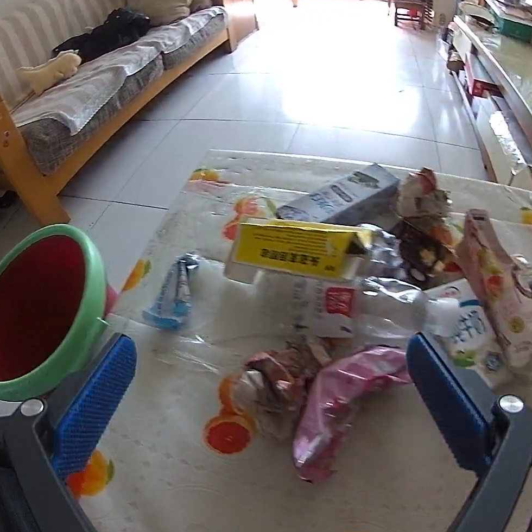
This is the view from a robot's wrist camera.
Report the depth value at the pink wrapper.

214mm.

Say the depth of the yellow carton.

281mm.

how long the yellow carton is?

119mm.

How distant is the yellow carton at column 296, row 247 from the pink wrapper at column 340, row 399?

129mm.

